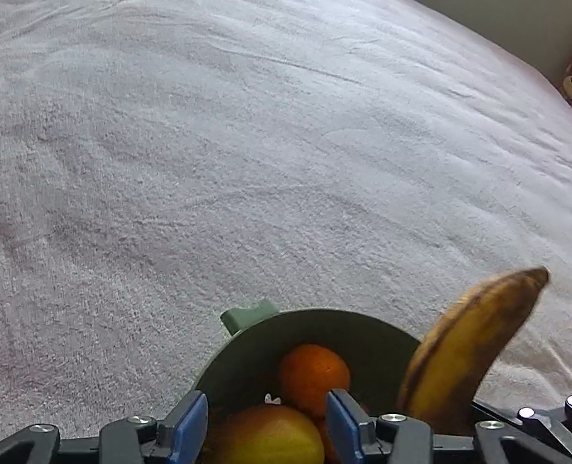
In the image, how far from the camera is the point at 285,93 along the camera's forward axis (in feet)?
1.878

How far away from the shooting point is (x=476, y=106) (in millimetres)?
823

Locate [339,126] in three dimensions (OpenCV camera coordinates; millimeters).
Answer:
(67, -135, 558)

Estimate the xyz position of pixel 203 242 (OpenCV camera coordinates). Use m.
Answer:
(-0.066, 0.008, 0.355)

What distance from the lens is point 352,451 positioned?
10.1 cm

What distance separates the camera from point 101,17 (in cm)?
58.4

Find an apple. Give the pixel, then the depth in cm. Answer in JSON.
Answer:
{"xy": [267, 455], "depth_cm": 21.2}

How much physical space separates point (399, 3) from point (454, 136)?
80.7cm

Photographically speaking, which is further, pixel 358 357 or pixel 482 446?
pixel 358 357

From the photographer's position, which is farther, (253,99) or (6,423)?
(253,99)

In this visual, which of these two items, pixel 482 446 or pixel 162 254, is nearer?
pixel 482 446

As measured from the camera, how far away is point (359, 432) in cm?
10.5

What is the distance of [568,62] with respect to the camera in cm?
205.3

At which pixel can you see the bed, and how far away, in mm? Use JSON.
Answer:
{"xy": [204, 132], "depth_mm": 457}

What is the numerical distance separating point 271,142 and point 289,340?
0.278 metres

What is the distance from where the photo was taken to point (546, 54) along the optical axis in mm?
2051

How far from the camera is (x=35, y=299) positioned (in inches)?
10.70

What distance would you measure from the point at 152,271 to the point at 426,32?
41.39 inches

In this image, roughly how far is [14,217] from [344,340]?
0.263 meters
